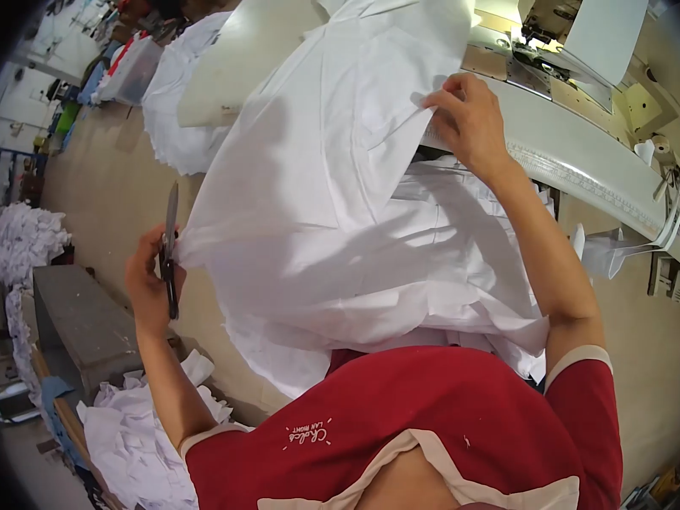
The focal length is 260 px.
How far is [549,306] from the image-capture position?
234 millimetres

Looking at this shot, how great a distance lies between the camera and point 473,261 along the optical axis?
0.31 m

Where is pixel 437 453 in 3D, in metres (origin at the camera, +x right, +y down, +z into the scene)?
(0.072, 0.152, 0.148)

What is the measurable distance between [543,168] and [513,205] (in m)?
0.10

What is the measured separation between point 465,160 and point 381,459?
30.0 centimetres

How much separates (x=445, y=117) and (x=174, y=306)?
1.194 ft

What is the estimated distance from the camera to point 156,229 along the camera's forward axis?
209mm

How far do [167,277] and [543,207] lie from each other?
0.41 m

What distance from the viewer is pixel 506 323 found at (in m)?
0.22

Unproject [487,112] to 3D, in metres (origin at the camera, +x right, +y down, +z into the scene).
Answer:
(0.158, -0.158, 0.223)

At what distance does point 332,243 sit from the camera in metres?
0.41

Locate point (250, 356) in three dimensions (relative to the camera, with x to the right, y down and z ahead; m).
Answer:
(-0.211, 0.236, 0.558)

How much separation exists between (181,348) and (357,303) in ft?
4.48

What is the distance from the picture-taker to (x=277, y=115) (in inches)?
10.35

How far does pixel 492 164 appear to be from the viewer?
0.23 m

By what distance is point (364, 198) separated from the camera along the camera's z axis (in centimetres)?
30.2

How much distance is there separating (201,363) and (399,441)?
120.7cm

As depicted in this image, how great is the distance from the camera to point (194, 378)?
97.8cm
